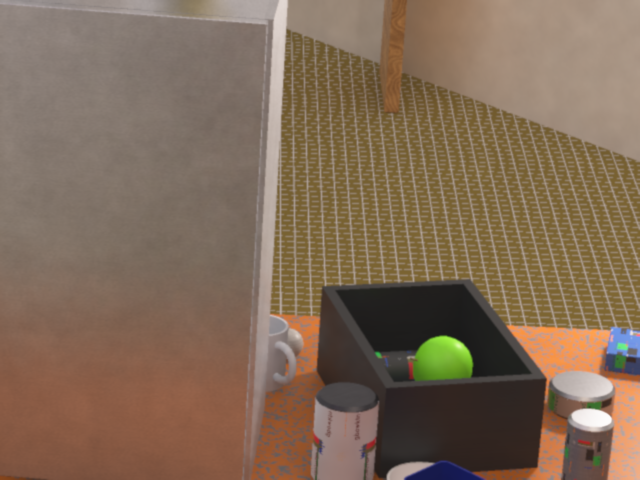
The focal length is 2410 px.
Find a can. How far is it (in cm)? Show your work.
Location: (344, 432)
Endpoints: (314, 429), (375, 433)
Span in the image = sqrt((375 - 314)**2 + (433 - 429)**2) = 61 px
Actual span ~ 7.1 cm
Distance = focal length * actual span / span in the image = 2410 * 7.1 / 61 = 280.5 cm
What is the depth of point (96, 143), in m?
2.651
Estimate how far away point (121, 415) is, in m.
2.774
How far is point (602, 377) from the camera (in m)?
3.086
